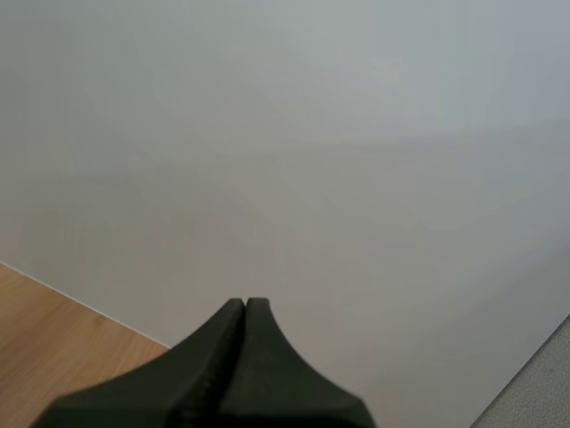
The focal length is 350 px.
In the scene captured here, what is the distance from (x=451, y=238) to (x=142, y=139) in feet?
1.275

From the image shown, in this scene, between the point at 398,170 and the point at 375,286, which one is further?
the point at 375,286

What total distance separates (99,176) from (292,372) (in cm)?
41.0

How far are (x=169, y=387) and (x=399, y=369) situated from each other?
48.8cm

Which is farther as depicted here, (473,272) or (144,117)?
(473,272)

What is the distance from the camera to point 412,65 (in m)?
0.375

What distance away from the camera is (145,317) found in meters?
0.451

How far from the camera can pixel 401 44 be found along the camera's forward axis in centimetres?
37.0

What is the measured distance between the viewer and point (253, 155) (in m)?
0.397

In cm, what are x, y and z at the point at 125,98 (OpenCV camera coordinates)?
(-18.0, -13.2, 38.0)

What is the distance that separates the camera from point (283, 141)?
0.394 metres

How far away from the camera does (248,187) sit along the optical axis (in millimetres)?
406

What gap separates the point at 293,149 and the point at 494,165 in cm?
23.9

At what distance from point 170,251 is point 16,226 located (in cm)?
19.0

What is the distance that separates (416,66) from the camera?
0.375 m

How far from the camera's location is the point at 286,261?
429mm

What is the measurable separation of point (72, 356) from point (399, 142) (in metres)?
0.436

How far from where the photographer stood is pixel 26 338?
1.188ft

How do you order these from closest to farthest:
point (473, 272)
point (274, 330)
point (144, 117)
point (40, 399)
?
point (274, 330) < point (40, 399) < point (144, 117) < point (473, 272)

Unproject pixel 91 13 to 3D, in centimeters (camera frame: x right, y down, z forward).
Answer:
(-20.6, -21.4, 35.9)

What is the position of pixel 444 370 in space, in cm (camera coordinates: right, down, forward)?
(21.9, 21.2, 47.5)

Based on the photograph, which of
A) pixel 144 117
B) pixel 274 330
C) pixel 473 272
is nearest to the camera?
pixel 274 330

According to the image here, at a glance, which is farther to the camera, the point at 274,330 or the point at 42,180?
the point at 42,180
